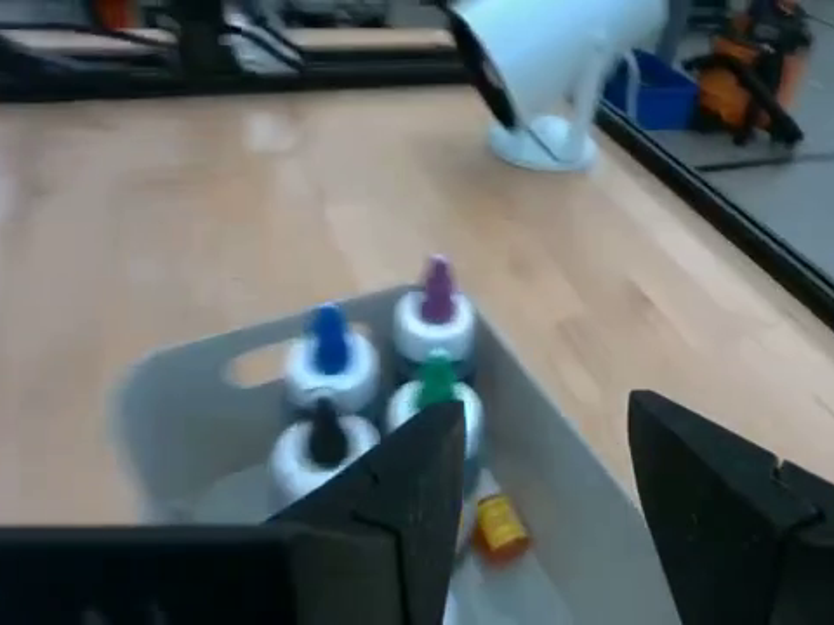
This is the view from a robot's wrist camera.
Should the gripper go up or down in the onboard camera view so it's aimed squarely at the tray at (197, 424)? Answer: Down
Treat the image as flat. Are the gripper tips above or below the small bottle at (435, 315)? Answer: Below
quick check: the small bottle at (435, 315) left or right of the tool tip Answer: Left
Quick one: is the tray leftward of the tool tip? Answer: Yes
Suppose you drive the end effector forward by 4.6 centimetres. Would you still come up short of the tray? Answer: Yes
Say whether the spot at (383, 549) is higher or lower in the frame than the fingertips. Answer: Lower
